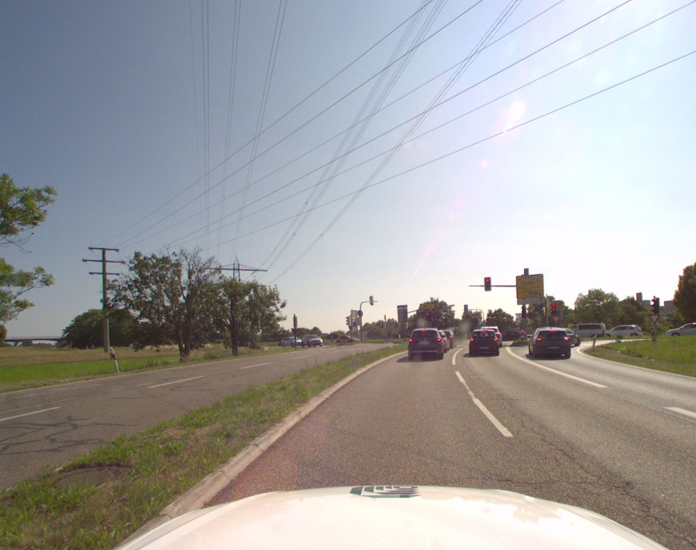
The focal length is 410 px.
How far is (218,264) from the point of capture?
79.4 feet

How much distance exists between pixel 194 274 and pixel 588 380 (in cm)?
2033

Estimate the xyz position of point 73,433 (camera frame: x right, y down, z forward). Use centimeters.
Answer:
(-409, 237, 627)

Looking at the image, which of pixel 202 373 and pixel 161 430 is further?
pixel 202 373

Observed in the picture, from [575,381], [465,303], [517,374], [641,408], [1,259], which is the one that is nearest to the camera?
[641,408]

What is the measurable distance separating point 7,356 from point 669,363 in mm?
72105

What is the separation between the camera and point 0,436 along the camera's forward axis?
6.38 meters

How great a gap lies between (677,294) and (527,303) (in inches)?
1032

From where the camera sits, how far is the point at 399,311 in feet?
228

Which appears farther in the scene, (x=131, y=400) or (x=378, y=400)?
(x=131, y=400)

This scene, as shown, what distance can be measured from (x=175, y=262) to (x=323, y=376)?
53.3ft

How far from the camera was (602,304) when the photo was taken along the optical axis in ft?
243

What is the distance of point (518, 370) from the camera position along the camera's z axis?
46.1 ft

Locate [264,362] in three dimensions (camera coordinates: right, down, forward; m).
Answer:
(-4.08, 4.35, 20.63)

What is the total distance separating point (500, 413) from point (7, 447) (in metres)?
7.29

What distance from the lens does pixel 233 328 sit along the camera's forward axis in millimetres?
31351

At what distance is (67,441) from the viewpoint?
5.82 meters

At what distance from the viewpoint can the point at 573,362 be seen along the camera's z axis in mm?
16488

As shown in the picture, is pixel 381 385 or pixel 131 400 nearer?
pixel 131 400

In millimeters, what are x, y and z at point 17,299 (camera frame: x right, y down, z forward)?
(-10489, 860, 14068)

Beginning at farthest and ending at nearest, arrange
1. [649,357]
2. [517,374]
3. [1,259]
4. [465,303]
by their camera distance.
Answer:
[465,303] > [649,357] > [1,259] > [517,374]

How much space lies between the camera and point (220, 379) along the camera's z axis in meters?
13.1

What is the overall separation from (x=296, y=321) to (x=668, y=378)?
3431cm
